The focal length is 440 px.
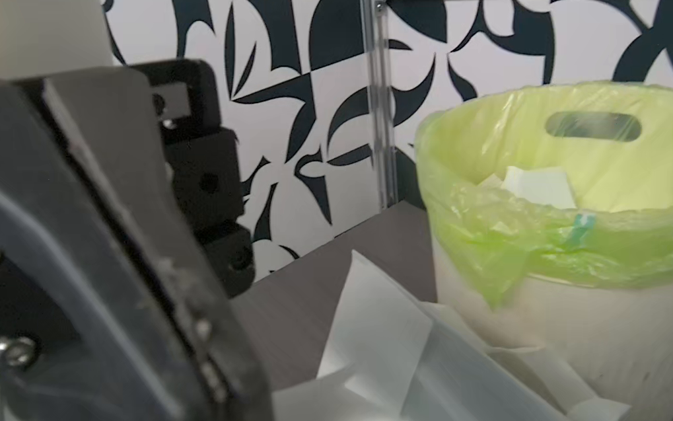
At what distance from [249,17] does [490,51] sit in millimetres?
378

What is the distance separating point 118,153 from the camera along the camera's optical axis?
0.076m

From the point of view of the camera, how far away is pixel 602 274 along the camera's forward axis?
0.963ft

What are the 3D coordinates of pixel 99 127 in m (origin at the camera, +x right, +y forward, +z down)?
(-0.044, 0.080, -0.014)

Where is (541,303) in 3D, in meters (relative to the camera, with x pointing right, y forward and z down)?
(0.149, 0.335, 0.064)

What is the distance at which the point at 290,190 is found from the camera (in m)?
0.850

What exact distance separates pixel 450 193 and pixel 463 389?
0.150m

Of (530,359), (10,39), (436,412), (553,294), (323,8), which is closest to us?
(10,39)

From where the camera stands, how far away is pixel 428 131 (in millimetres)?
447

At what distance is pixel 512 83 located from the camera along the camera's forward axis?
68.7 centimetres

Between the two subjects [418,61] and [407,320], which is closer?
[407,320]

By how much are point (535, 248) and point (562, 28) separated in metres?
0.413

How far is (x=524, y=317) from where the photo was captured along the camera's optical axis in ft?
1.151

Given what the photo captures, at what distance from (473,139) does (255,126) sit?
398 mm

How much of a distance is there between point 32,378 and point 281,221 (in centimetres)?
78.0

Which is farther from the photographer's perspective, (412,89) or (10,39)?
(412,89)

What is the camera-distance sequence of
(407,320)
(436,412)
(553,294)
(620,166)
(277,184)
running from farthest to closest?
(277,184), (620,166), (553,294), (407,320), (436,412)

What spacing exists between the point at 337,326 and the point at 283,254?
0.548m

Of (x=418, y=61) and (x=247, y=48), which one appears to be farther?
(x=418, y=61)

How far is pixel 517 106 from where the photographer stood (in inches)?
20.04

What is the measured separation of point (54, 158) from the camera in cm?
7.2

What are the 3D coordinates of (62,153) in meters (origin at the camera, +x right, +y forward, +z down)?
(-0.048, 0.075, -0.009)

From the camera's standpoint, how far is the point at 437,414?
268 mm
